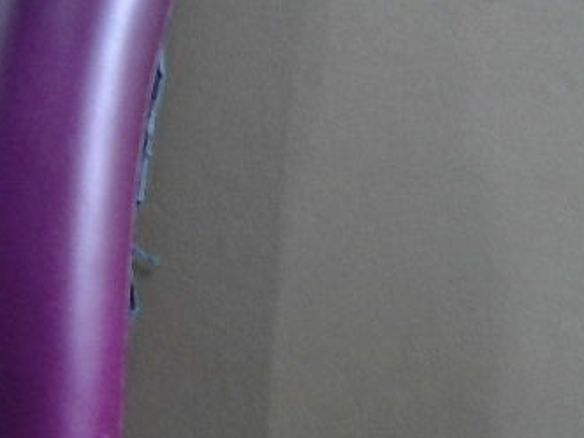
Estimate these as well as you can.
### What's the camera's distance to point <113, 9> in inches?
6.2 inches

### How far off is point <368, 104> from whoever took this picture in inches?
7.7 inches

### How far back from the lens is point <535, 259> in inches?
7.7 inches

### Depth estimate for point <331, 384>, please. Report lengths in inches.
7.4 inches

